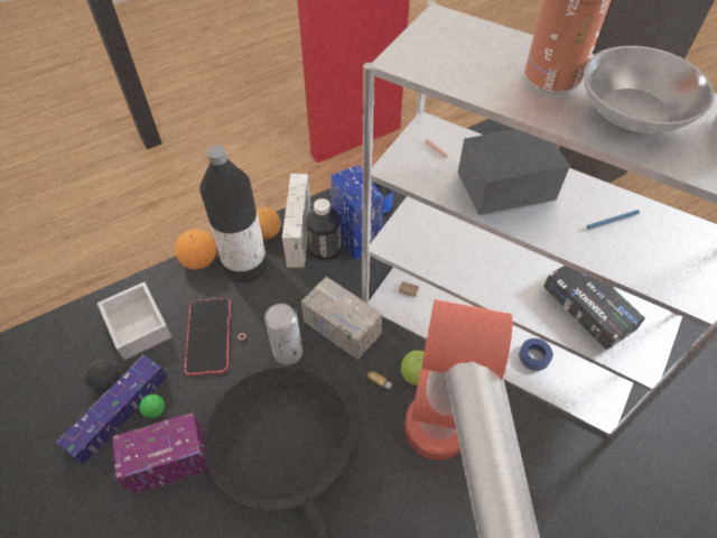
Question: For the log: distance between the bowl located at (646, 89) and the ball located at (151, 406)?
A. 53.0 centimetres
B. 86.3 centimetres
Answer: B

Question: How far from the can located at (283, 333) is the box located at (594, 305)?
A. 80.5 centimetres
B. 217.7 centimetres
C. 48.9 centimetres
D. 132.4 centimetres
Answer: C

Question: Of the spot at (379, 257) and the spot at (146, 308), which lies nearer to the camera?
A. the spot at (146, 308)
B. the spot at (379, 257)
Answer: B

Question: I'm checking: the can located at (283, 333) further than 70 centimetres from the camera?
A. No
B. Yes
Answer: B

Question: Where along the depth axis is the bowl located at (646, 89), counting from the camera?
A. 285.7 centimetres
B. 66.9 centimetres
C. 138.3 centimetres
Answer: B

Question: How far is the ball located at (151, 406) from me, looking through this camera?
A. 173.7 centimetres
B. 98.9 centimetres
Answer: B

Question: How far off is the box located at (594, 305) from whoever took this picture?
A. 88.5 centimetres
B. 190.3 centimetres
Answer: A

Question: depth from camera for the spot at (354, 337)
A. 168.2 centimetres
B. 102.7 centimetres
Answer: B

